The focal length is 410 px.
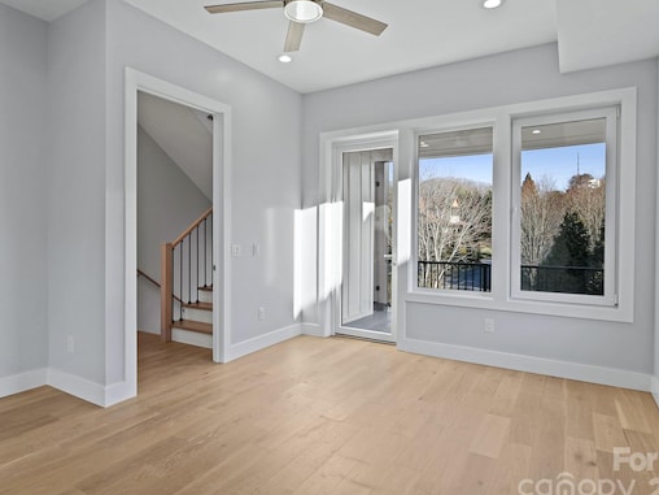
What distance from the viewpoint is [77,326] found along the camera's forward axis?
3.13 metres

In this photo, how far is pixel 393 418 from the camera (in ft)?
8.97

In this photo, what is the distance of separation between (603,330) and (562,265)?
2.04 feet

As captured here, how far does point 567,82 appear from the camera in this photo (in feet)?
11.4

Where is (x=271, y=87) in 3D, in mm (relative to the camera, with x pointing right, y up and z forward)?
(-634, 1760, 4467)

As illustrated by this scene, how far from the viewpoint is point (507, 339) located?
12.3ft

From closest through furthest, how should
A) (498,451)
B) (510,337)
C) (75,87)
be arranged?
1. (498,451)
2. (75,87)
3. (510,337)

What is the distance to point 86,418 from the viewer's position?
2.73m

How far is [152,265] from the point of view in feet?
18.5

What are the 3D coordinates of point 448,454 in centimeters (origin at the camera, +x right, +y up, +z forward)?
(67, -117, 229)

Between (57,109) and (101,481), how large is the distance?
2.76 metres

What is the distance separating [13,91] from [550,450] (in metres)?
4.47

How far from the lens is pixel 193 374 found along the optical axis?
11.8ft

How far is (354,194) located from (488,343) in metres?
2.26

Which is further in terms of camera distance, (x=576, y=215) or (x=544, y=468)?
(x=576, y=215)

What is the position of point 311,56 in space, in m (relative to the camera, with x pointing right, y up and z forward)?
(-0.17, 1.82, 3.87)

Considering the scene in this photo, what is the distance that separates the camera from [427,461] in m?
2.21

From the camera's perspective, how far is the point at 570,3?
2.45 metres

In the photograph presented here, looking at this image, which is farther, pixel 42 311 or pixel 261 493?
pixel 42 311

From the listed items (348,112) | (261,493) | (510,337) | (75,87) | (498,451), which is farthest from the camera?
(348,112)

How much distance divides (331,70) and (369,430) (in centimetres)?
342

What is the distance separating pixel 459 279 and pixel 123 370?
3.11m

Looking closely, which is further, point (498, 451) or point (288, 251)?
point (288, 251)
